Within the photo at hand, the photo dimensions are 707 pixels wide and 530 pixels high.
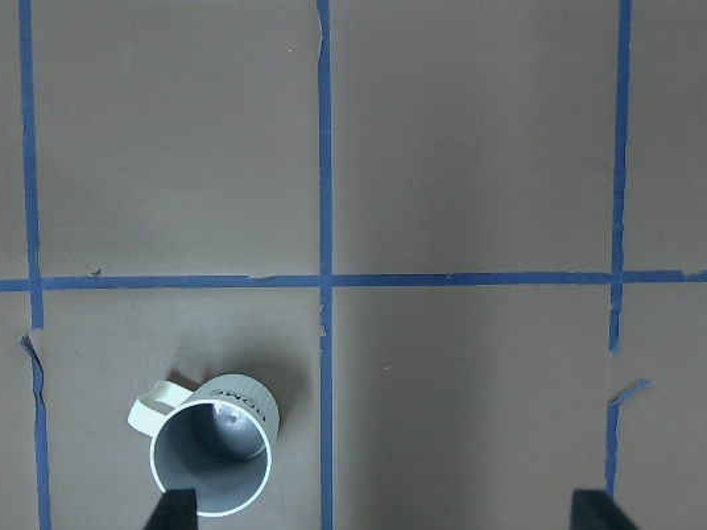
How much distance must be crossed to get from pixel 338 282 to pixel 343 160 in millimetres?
100

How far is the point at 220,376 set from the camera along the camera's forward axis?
1.648ft

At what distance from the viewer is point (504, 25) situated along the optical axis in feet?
1.634

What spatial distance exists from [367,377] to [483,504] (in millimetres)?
148

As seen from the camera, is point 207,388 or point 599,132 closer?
point 207,388

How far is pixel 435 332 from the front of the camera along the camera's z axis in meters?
0.509

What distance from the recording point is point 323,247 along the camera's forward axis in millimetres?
502

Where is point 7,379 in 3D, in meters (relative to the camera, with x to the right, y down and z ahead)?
(-0.290, 0.096, 0.499)

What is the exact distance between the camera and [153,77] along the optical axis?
0.491 m

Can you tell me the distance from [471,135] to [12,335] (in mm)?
413

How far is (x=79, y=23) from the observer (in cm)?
48.7

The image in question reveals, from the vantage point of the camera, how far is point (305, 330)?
0.506m

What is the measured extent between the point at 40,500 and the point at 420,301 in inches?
14.33

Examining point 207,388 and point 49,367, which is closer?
point 207,388

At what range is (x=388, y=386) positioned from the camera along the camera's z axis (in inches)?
20.07

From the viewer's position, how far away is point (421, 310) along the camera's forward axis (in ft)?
1.665

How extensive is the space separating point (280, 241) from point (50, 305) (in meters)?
0.198

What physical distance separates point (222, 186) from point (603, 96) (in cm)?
31.7

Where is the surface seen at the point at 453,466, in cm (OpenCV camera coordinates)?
(8.4, 17.0, 51.5)

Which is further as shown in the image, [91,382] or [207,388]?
[91,382]

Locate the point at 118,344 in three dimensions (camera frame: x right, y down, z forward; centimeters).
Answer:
(-19.6, 6.7, 50.1)
